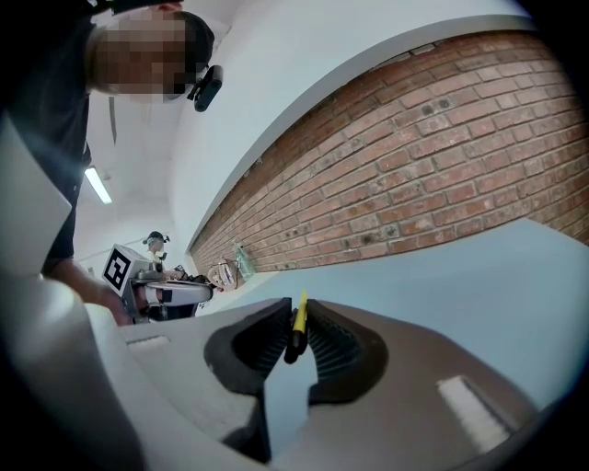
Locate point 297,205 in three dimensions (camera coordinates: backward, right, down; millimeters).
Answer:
(-665, 6, -132)

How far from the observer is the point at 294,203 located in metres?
0.678

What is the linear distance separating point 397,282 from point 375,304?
0.092 meters

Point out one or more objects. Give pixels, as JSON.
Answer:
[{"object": "slim yellow-and-black utility knife", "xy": [299, 318]}]

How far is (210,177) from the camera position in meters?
0.903

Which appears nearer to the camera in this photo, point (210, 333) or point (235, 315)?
point (210, 333)

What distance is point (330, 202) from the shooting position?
1.835ft

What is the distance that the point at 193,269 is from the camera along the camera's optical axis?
10.022 ft

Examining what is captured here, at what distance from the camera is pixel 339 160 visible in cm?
49.0

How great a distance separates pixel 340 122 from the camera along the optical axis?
1.436 feet

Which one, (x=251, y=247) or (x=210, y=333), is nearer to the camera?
(x=210, y=333)

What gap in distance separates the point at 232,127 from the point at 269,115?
0.990ft

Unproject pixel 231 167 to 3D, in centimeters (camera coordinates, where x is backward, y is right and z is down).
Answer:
(-69.9, -36.2, -36.3)

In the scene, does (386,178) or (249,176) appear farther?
(249,176)

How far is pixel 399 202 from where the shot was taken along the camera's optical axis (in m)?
0.403

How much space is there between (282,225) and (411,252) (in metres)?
0.611

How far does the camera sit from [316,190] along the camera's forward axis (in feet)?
1.925

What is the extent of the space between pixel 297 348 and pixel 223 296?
87.1 centimetres
